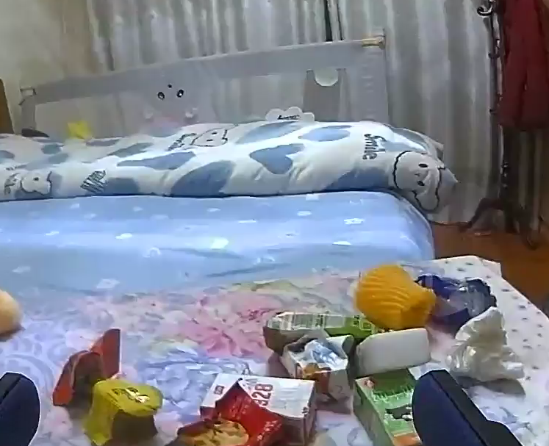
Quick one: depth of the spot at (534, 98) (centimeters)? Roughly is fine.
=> 181 cm, roughly.
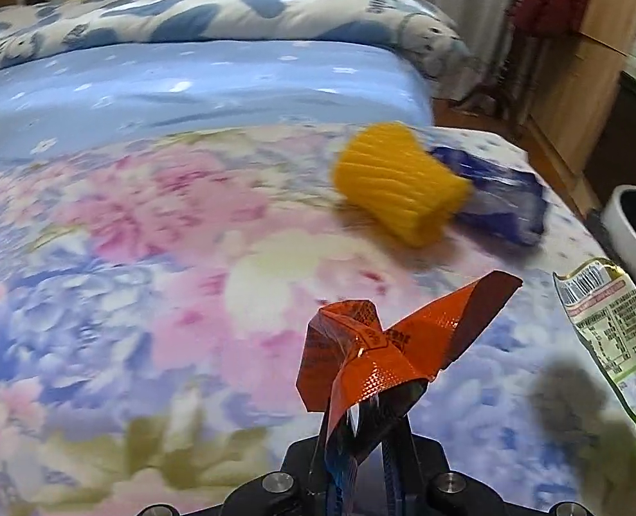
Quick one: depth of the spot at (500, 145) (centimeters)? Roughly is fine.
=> 39 cm, roughly.
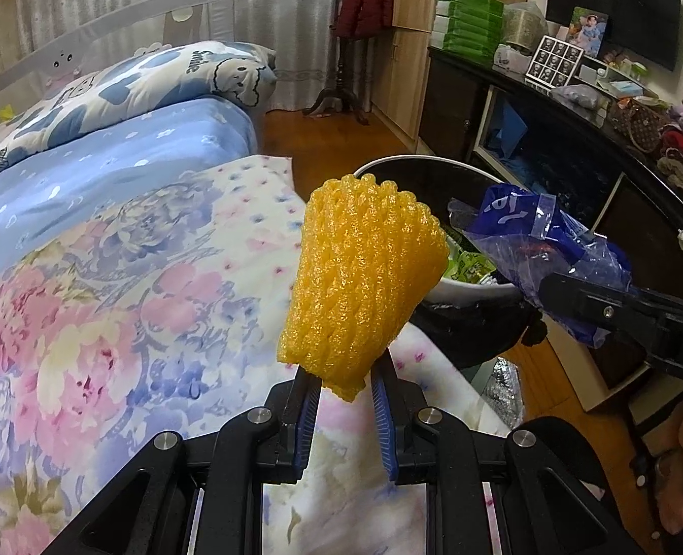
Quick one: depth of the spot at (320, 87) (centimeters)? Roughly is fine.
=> 195 cm, roughly.
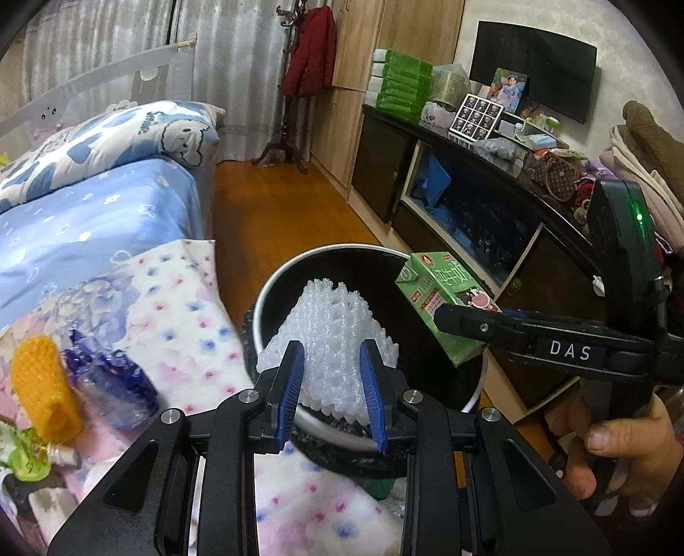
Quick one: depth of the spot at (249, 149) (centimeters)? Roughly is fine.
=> 193 cm, roughly.
